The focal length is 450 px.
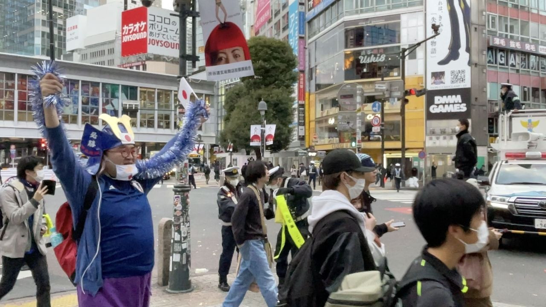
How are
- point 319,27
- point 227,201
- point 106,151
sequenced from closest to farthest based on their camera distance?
point 106,151, point 227,201, point 319,27

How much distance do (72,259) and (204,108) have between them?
155 cm

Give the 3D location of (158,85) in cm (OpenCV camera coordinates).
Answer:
(-1356, -797, 5300)

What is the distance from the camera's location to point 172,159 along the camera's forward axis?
3.53 m

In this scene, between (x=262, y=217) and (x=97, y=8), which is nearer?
(x=262, y=217)

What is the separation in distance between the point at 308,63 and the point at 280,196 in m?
45.6

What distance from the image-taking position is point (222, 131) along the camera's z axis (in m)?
42.9

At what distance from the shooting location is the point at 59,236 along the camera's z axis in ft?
9.95

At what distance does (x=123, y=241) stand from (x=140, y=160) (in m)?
0.76

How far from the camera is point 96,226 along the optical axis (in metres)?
2.88

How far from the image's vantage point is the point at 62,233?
119 inches

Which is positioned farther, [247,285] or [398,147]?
[398,147]

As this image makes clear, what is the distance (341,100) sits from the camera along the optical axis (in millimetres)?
15180

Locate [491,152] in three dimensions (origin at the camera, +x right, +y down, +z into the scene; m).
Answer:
(19.25, -0.09, 39.66)

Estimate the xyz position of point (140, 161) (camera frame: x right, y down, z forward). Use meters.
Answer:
(-1.02, 0.06, 3.45)

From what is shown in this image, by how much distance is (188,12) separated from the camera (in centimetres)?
648

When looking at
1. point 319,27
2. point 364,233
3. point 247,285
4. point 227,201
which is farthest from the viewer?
point 319,27

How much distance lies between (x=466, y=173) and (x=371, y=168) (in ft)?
11.2

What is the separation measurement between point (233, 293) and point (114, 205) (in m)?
2.42

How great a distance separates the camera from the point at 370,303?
5.78 feet

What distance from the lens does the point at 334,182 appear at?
2668 millimetres

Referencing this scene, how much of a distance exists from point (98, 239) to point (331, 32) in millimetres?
42795

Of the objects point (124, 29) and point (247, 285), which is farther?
point (124, 29)
